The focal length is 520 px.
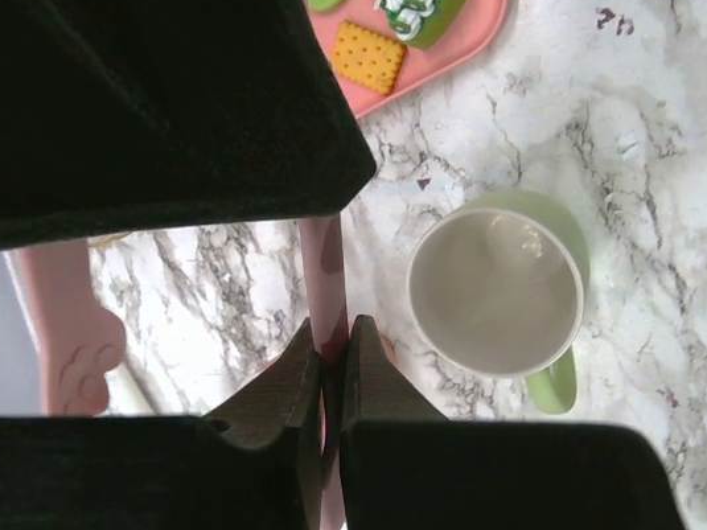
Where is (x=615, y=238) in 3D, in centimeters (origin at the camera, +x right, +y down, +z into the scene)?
(15.2, -1.5, 29.6)

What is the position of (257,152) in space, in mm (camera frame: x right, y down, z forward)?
(-14, -16, 74)

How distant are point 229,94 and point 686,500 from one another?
1.240ft

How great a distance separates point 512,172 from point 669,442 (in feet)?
0.633

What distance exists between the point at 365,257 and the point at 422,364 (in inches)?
3.50

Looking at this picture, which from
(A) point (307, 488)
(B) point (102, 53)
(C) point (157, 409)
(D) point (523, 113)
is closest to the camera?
(B) point (102, 53)

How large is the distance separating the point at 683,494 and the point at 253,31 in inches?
14.87

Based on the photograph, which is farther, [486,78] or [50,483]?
[486,78]

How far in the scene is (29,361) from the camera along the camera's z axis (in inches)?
24.60

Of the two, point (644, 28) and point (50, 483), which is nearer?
point (50, 483)

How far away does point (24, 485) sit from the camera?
32 mm

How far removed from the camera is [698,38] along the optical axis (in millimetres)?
252

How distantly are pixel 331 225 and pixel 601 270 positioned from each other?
0.833ft

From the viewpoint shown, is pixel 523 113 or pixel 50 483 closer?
pixel 50 483

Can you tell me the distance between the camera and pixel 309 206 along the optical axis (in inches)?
3.41

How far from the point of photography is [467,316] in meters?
0.276

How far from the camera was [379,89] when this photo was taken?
325 millimetres

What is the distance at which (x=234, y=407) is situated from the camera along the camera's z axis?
0.273 ft

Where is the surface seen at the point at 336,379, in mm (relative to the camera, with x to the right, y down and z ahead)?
(-4, 25, 114)

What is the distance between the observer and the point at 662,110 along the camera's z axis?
26.7cm

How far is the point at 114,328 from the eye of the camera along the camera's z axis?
0.159 m

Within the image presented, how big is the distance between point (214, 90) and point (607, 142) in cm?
27.3

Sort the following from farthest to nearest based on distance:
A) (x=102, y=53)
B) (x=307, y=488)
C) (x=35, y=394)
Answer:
(x=35, y=394) > (x=307, y=488) > (x=102, y=53)
